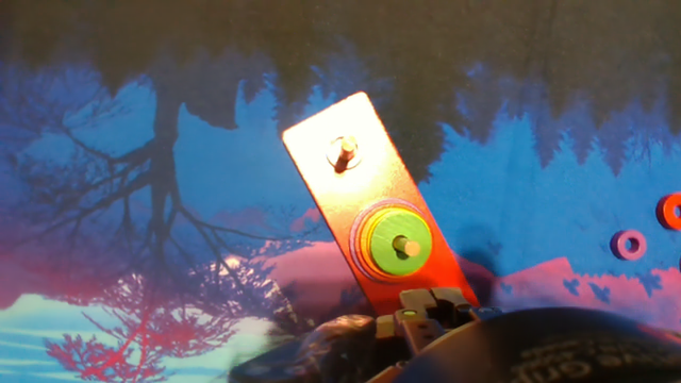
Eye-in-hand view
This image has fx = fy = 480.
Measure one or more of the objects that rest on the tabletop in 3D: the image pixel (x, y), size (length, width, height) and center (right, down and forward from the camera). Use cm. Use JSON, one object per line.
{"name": "red board with pegs", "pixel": [387, 235], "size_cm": [14.3, 5.9, 5.1], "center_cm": [2.3, 1.4, 27.9]}

